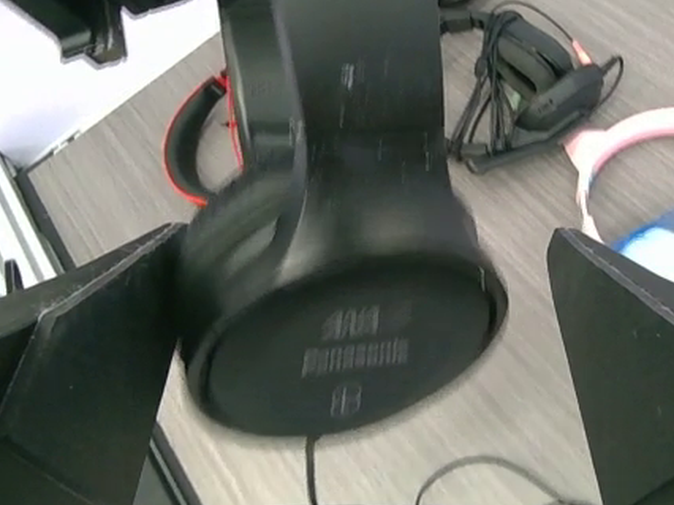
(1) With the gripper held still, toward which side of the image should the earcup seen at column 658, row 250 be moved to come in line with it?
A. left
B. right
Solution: A.
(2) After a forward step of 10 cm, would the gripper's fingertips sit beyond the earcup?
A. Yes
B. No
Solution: B.
